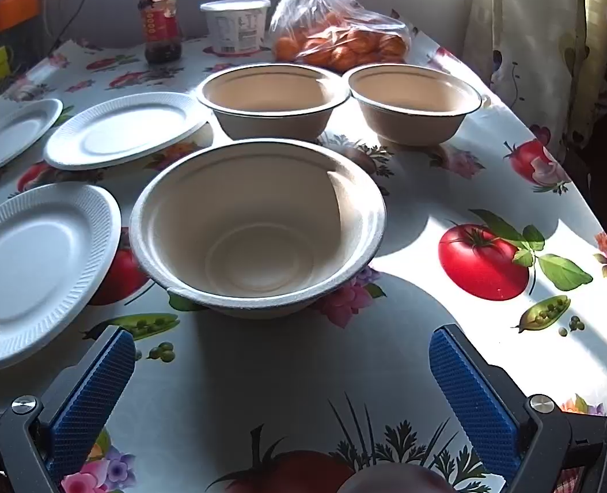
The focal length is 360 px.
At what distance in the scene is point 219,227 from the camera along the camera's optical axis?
222 mm

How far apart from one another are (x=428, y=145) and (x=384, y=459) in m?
0.274

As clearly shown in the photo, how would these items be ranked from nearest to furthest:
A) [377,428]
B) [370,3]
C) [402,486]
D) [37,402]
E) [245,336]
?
[37,402], [402,486], [377,428], [245,336], [370,3]

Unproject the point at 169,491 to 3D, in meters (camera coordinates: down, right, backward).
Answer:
(0.106, -0.055, -0.117)

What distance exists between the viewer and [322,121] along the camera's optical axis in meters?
0.266

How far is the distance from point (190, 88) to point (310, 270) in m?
0.329

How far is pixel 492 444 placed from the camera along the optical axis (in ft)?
0.221

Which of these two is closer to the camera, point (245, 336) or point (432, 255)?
point (245, 336)

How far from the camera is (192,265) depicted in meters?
0.197

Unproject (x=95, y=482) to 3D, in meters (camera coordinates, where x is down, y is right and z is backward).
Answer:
(0.110, -0.091, -0.113)

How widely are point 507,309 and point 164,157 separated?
0.953 ft

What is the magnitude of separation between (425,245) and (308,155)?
0.096m

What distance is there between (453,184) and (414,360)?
16.6 cm

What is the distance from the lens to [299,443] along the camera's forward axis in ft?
0.455

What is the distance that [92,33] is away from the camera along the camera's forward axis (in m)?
0.618

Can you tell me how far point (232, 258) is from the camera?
0.212m

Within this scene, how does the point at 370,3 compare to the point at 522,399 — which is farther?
the point at 370,3

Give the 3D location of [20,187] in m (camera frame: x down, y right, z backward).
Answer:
(-0.055, -0.279, -0.264)

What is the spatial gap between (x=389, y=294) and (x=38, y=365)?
205mm

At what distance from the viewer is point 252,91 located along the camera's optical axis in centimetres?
32.0

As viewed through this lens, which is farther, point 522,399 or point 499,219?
point 499,219

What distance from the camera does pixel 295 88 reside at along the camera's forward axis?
32.3cm

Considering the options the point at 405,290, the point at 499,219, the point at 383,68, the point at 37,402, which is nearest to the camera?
the point at 37,402
